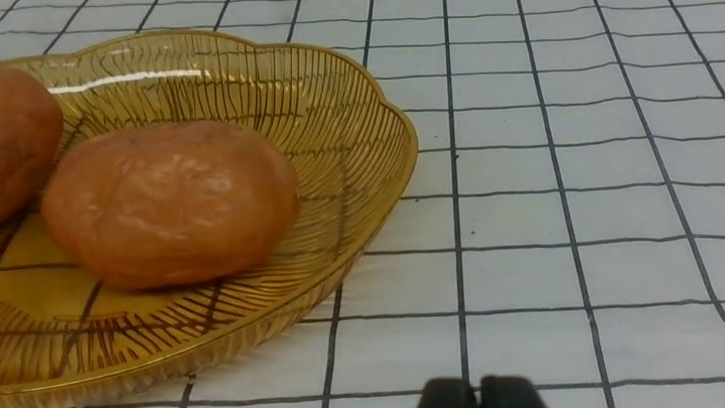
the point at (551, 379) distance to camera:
314 mm.
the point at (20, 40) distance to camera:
595 mm.
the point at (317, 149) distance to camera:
447 mm.
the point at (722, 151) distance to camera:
426 mm.
